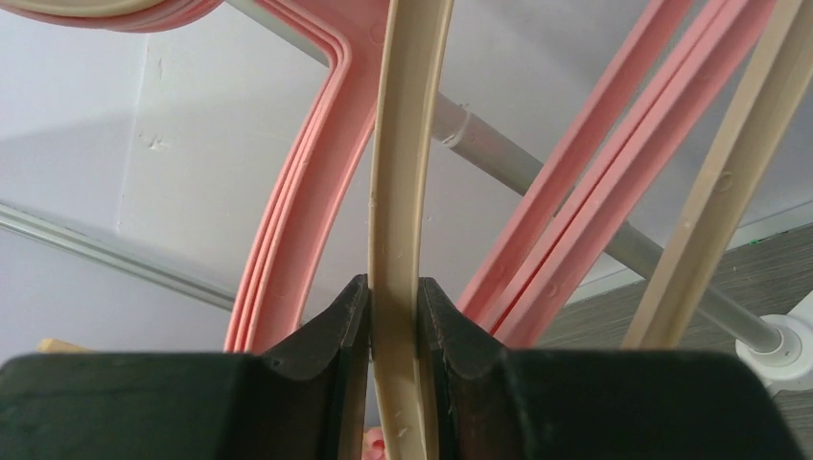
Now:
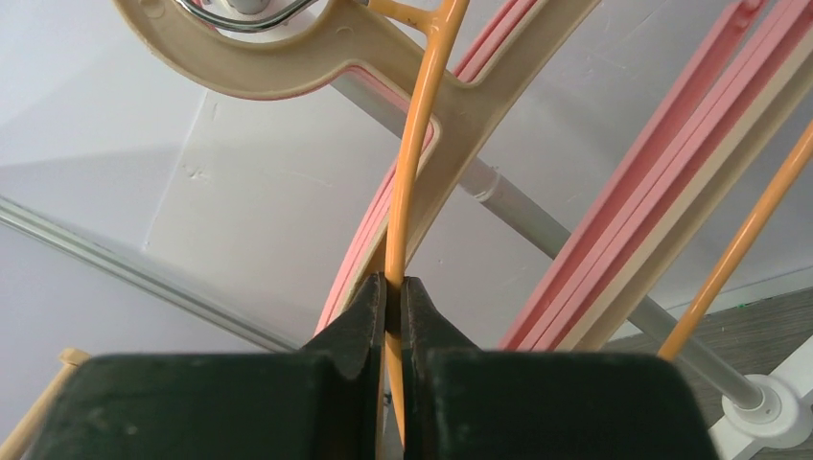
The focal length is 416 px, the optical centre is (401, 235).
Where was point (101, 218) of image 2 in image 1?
[66, 201]
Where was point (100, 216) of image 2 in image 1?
[65, 198]
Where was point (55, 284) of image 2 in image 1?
[30, 273]
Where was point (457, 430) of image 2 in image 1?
on the gripper
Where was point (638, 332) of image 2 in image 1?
[642, 278]
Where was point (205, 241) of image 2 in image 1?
[179, 217]
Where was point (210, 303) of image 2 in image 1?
[197, 280]
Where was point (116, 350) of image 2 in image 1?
[104, 335]
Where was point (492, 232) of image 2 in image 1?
[480, 182]
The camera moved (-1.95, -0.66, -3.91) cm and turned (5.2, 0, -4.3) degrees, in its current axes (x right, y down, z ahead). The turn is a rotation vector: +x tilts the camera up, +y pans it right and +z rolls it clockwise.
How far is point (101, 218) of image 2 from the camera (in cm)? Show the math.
Same point in image 1: (66, 201)
Lens distortion: small
With the camera's turn undone = (66, 201) rotated by (-5.2, 0, 4.3) degrees = (70, 214)
Parallax in x = 70 - 101 = -31 px
Pixels from centre = 70 - 401 = -331 px
Depth = (focal length × move right - pixels from centre × move ahead) / parallax = (416 × (-1.95) - (-331) × (-3.91)) / (-31) = (-811.2 - 1294.21) / (-31) = -2105.41 / (-31) = 67.9 cm
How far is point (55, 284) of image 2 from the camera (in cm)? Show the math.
Same point in image 1: (30, 273)
Lens distortion: small
With the camera's turn undone = (30, 273) rotated by (-5.2, 0, 4.3) degrees = (23, 283)
Parallax in x = 23 - 55 = -32 px
Pixels from centre = 23 - 401 = -378 px
Depth = (focal length × move right - pixels from centre × move ahead) / parallax = (416 × (-1.95) - (-378) × (-3.91)) / (-32) = (-811.2 - 1477.98) / (-32) = -2289.18 / (-32) = 71.5 cm
